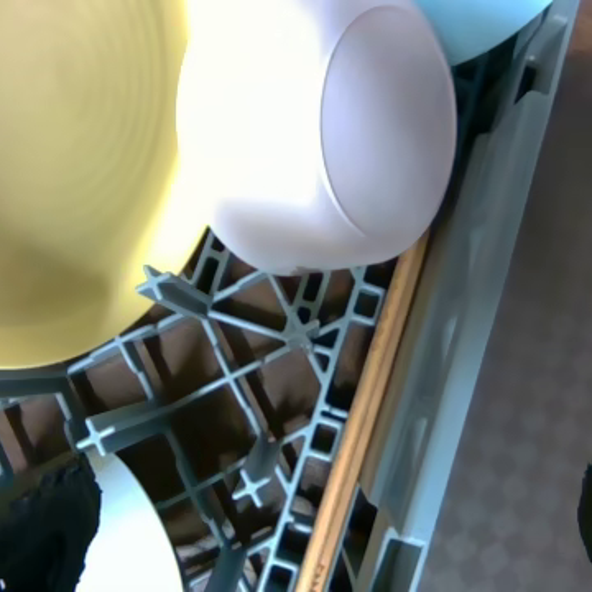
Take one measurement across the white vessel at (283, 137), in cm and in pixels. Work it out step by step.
True size ≈ 10.8 cm
Edges: (178, 137), (456, 137)
Apparent size = 456 - 178 = 278 px
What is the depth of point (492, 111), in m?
0.23
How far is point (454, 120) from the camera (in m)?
0.21
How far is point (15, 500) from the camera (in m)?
0.08
